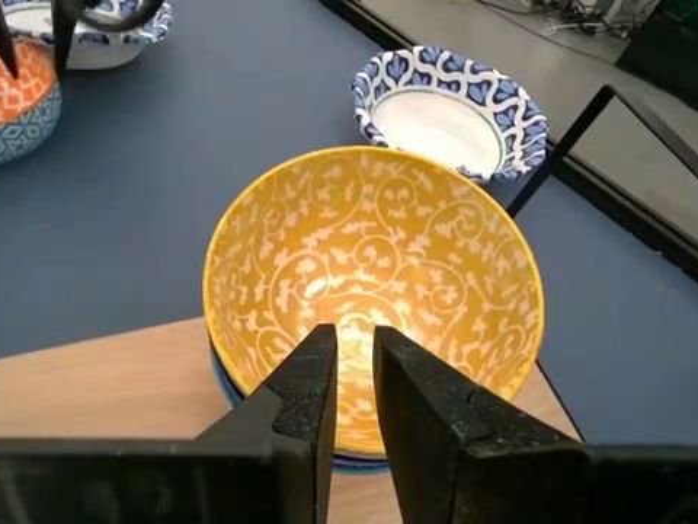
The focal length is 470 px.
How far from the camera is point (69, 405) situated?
21.8 centimetres

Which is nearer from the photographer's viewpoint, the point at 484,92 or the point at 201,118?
the point at 201,118

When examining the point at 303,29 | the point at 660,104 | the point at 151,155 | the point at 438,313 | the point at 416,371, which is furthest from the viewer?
the point at 660,104

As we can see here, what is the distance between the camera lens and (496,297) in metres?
0.182

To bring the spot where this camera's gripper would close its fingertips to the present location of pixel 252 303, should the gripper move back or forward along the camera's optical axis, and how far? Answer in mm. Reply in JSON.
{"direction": "forward", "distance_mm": 71}

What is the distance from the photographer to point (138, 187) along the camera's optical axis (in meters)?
0.361

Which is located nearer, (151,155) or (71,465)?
(71,465)

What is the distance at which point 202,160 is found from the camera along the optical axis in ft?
1.279

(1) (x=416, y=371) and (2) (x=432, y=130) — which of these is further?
(2) (x=432, y=130)

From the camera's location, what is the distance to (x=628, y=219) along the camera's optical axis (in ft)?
1.449

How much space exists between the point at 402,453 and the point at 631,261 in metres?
0.414

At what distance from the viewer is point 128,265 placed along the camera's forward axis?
32.0 cm

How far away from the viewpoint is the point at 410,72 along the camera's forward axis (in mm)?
473

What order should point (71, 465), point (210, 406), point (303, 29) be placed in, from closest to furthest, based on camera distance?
point (71, 465) < point (210, 406) < point (303, 29)

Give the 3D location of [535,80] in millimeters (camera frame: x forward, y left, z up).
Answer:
(2331, -888, 867)

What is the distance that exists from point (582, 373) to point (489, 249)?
0.692 feet

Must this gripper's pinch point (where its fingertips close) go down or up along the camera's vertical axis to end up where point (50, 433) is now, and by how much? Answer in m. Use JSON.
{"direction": "down", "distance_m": 0.061}

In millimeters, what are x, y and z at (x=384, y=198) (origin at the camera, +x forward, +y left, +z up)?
(197, -14, 26)

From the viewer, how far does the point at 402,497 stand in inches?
3.33

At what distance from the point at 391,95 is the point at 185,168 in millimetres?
216

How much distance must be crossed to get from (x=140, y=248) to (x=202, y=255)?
0.147 ft

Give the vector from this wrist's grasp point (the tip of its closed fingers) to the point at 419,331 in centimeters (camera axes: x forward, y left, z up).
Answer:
(8.9, -2.7, -1.0)

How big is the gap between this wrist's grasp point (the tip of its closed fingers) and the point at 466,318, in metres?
0.091

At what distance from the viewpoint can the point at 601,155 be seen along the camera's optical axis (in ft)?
6.623

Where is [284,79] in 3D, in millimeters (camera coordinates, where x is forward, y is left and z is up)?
(477, 67, 185)

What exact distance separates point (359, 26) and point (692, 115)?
243.7 centimetres

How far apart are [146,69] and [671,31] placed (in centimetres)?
267.1
